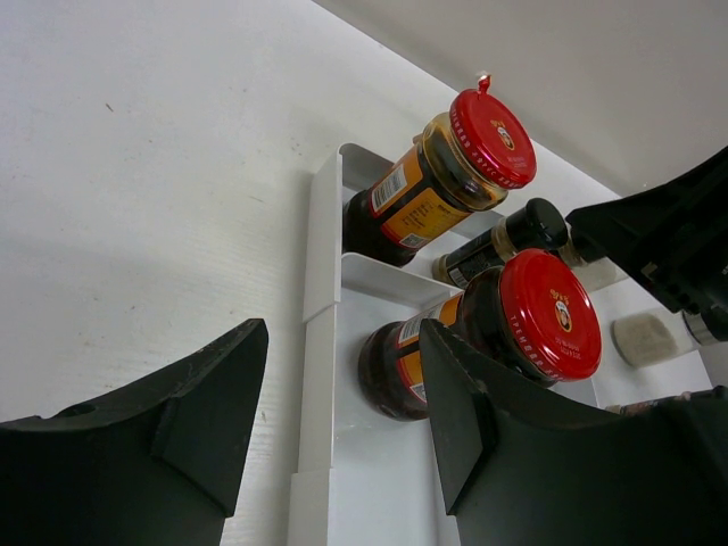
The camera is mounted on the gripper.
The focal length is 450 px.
sensor-to-spot at (x=201, y=453) distance ... 9 cm
distance from camera to the spot at (x=121, y=346) ... 23 cm
measured distance the spot at (x=435, y=486) to the spot at (x=589, y=390) ... 18 cm
closest to lens, the spot at (x=610, y=101) or the spot at (x=378, y=374) ... the spot at (x=378, y=374)
